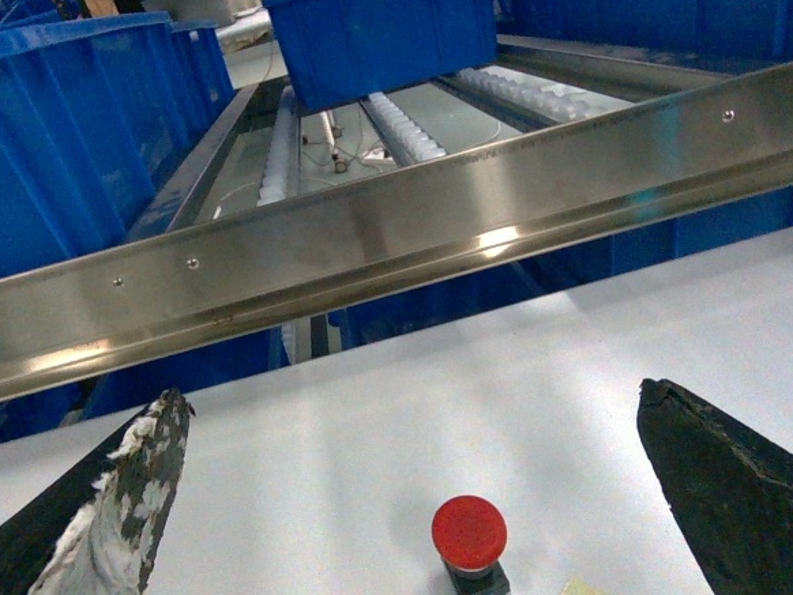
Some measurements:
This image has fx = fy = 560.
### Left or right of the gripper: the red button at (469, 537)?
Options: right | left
right

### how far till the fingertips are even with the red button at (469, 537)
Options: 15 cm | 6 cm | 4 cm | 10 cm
10 cm

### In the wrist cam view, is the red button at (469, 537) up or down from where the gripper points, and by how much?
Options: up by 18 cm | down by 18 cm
down by 18 cm

